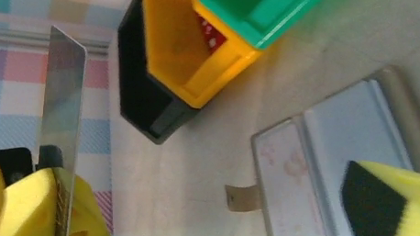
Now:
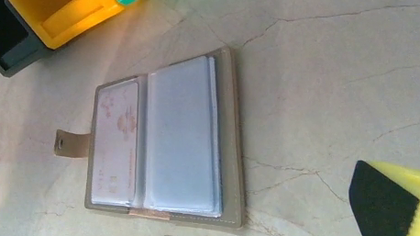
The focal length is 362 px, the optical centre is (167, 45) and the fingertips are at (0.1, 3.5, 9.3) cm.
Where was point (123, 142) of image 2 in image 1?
[297, 187]
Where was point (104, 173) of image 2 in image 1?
[284, 223]
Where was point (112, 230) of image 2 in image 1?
out of view
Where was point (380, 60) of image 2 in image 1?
out of view
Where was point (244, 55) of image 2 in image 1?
[411, 70]
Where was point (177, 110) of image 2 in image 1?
[350, 142]
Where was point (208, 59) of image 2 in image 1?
[369, 82]
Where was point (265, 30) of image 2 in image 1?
out of view
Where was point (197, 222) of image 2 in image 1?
out of view
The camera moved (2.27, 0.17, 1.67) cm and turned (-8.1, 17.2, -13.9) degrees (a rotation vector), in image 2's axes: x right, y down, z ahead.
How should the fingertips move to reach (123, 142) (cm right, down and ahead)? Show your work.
In image 1: (297, 187)
Lens distortion: small
Without the rotation = (297, 187) rotated by (8.1, -17.2, 13.9) degrees = (153, 138)
Disparity in x = 153 - 123 = 30 px
Pixels from centre = 153 - 167 = -14 px
Depth = (focal length * move right - pixels from centre * move ahead) / disparity = (362 * 2.27 - (-14) * 1.67) / 30 = (821.74 - (-23.38)) / 30 = 845.12 / 30 = 28.2 cm
Right of the camera = (x - centre x) * depth / focal length = (123 - 167) * 28.2 / 362 = -3.4 cm
Down from the camera = (y - centre y) * depth / focal length = (142 - 45) * 28.2 / 362 = 7.6 cm
From the fingertips = (right, down, depth) - fingertips = (-3.4, 7.6, 28.2) - (0.1, 3.5, 9.3) = (-3.5, 4.1, 18.9) cm
Is that point where the fingertips would close? no
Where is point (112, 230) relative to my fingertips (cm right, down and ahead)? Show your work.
In image 1: out of view, so can't triangulate
Depth by eye: about 27.3 cm
Right of the camera: about -4.2 cm
Down from the camera: about 14.1 cm
From the fingertips = (right, down, depth) - fingertips = (-4.2, 14.1, 27.3) - (0.1, 3.5, 9.3) = (-4.3, 10.6, 18.0) cm
Is that point where the fingertips would close? no
